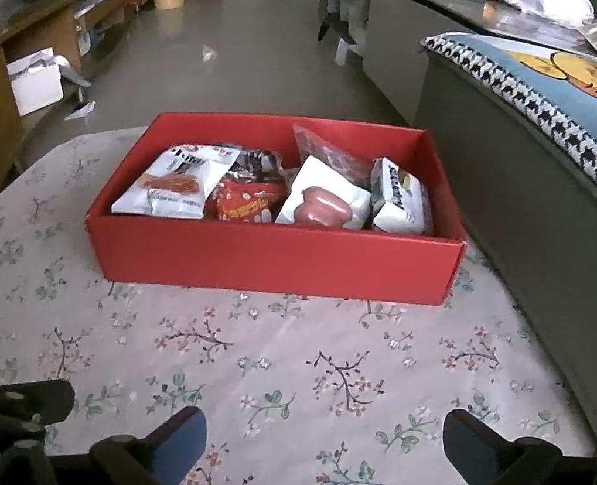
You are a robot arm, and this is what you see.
the spot at (117, 180)-the spot at (129, 14) closer to camera: spot at (117, 180)
excess range of the spot at (501, 253) relative to the spot at (7, 366) (cm): 8.3
the spot at (230, 177)-the spot at (158, 233) closer to camera: spot at (158, 233)
the spot at (440, 312) distance from lens (cm): 33.8
